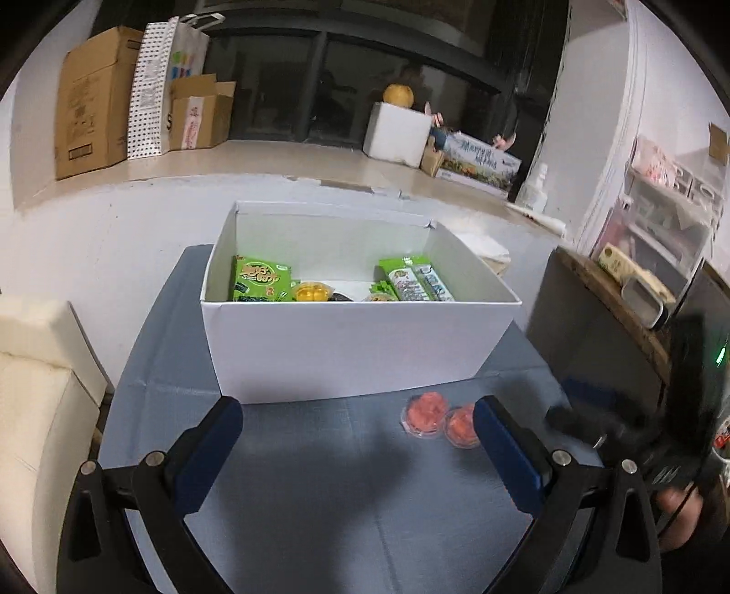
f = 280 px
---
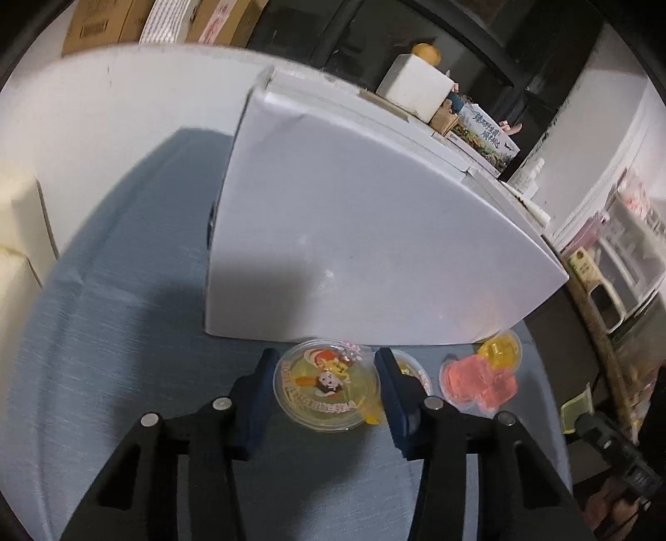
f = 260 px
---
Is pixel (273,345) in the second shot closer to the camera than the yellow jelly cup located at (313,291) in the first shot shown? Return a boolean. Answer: True
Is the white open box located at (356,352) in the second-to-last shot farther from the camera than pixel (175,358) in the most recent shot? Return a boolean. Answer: True
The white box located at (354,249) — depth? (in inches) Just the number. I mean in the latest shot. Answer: 3.7
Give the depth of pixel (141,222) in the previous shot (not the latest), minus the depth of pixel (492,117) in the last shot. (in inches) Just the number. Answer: -13.9
